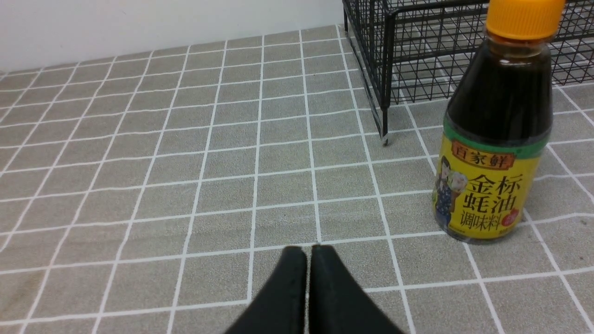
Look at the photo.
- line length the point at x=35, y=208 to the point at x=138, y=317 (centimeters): 15
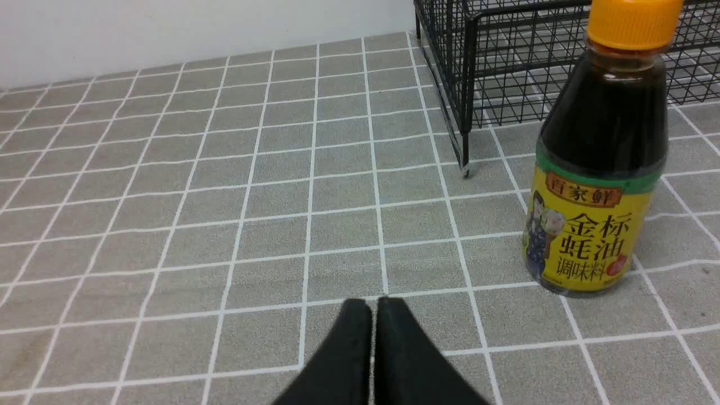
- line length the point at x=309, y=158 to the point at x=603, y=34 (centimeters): 24
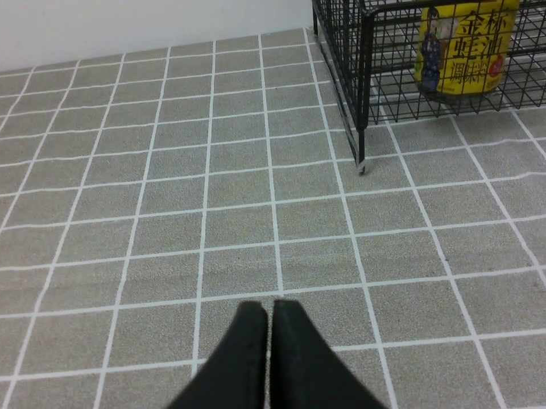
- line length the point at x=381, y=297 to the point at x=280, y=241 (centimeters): 7
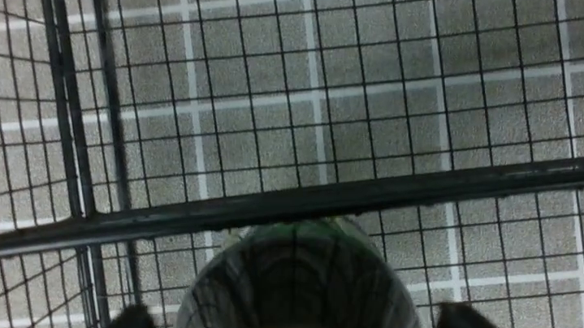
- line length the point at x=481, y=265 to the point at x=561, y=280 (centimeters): 3
